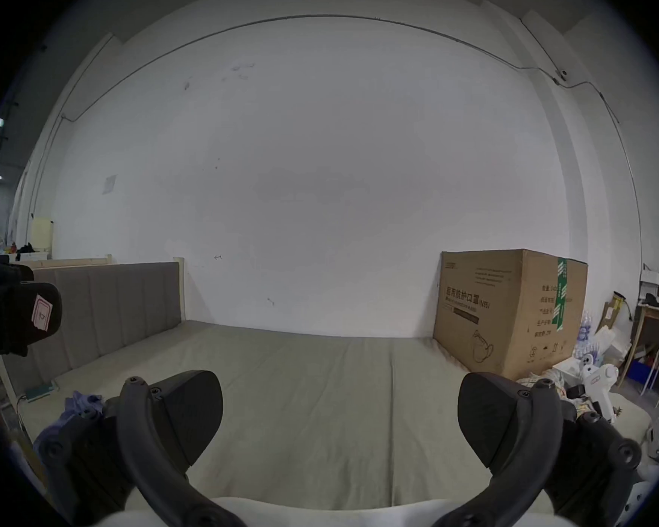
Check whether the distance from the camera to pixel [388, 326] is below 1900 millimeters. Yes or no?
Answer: yes
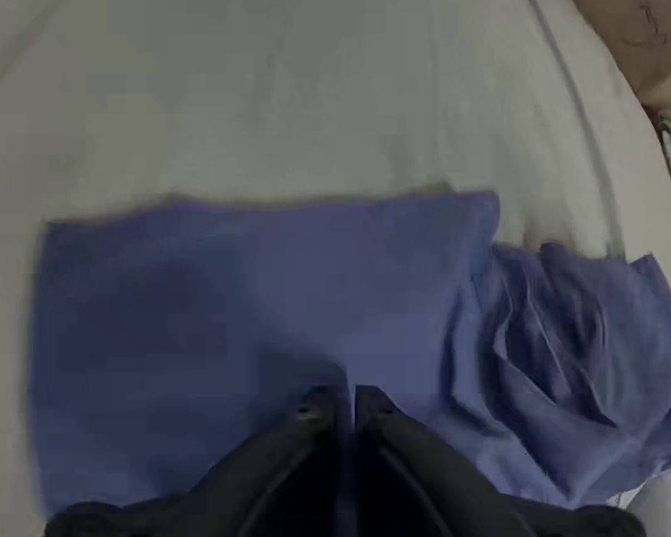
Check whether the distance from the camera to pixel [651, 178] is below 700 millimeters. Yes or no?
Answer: yes
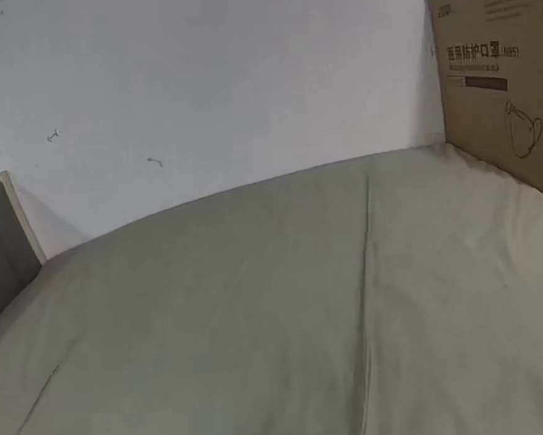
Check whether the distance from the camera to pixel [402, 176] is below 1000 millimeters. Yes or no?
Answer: yes
